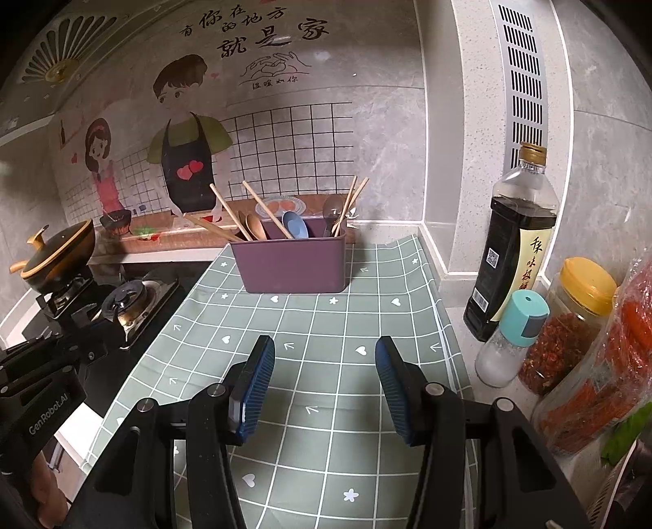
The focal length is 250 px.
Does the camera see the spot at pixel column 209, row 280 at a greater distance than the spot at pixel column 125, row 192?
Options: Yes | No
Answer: No
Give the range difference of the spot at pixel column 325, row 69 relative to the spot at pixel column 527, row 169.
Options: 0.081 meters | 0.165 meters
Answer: 0.165 meters
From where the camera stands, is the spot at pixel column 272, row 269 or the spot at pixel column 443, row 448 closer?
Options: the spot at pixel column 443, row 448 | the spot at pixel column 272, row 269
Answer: the spot at pixel column 443, row 448
